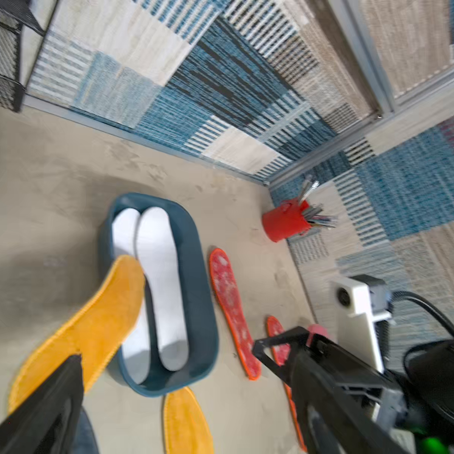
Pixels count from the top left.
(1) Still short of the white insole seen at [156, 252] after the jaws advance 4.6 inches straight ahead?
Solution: yes
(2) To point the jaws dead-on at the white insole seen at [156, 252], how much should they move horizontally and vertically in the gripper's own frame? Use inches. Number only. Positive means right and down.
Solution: [-2.0, 5.3]
